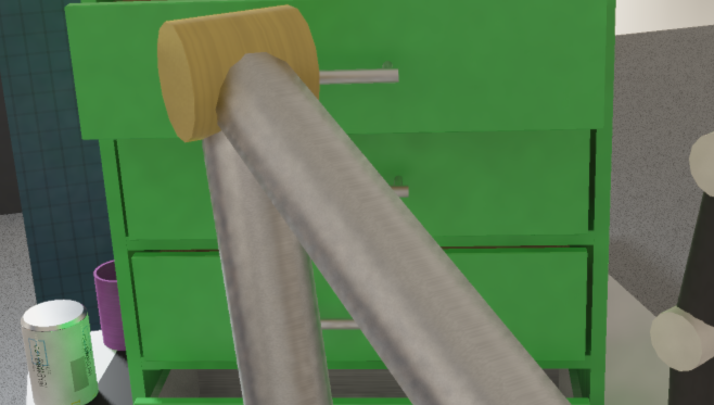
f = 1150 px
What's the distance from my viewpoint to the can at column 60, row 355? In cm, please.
128 centimetres.
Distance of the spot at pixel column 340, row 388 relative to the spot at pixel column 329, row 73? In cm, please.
52 centimetres.
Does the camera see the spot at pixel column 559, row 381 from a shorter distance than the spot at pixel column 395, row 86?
No.
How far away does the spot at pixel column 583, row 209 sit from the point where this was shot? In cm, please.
102 centimetres.
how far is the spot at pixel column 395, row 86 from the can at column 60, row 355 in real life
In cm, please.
58 centimetres.
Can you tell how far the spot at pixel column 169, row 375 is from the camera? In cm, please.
117 centimetres.
